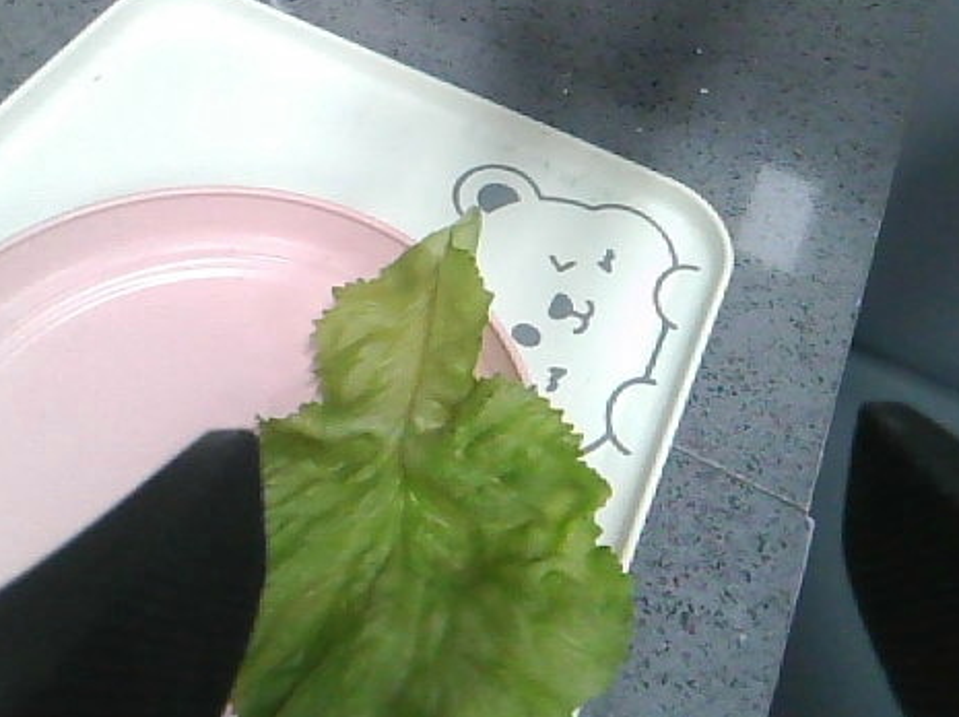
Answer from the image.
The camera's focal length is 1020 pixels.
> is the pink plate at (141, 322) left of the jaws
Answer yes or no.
yes
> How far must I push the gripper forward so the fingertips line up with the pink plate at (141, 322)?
19.9 centimeters
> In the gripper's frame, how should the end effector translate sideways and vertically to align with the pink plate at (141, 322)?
13.0 centimeters left / 7.9 centimeters down
